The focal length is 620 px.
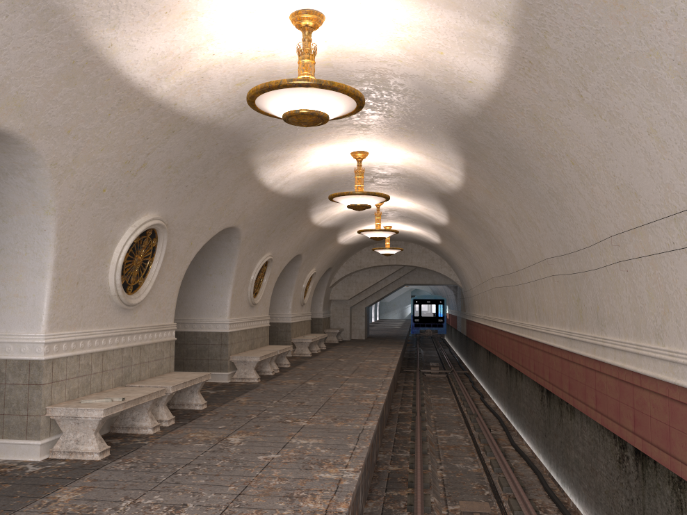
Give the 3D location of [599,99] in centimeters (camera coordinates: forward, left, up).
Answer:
(436, -180, 111)

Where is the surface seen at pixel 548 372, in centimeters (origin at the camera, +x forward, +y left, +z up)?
(916, -304, -172)

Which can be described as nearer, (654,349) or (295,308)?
(654,349)

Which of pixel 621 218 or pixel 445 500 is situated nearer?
pixel 621 218

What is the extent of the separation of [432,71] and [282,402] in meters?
5.76

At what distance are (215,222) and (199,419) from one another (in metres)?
3.13

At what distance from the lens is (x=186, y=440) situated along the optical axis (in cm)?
689

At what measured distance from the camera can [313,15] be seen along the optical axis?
5196 millimetres

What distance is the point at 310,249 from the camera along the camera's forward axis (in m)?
17.3

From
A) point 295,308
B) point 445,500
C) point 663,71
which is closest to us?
point 663,71

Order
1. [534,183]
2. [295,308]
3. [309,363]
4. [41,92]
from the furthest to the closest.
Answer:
[295,308] → [309,363] → [534,183] → [41,92]

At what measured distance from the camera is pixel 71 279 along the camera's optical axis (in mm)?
6443

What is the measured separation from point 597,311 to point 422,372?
54.2 feet

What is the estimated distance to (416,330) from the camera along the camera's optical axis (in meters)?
37.9

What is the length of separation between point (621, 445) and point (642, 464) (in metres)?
0.58

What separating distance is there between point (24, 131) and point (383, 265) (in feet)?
66.8

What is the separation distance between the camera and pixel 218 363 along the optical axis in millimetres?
11981

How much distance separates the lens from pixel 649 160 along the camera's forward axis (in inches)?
166

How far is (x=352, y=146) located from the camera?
970 cm

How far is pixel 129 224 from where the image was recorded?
286 inches

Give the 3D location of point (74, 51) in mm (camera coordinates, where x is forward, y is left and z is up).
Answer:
(4661, 2030, 1554)

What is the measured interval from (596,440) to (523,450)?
414 cm
